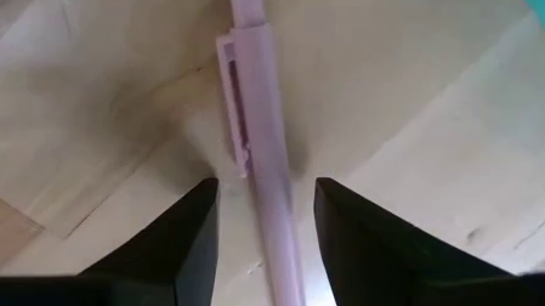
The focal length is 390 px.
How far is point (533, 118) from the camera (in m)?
0.127
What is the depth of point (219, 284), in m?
0.125
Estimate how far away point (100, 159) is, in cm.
10.3
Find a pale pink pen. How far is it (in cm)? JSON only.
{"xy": [244, 47], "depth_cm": 9.6}
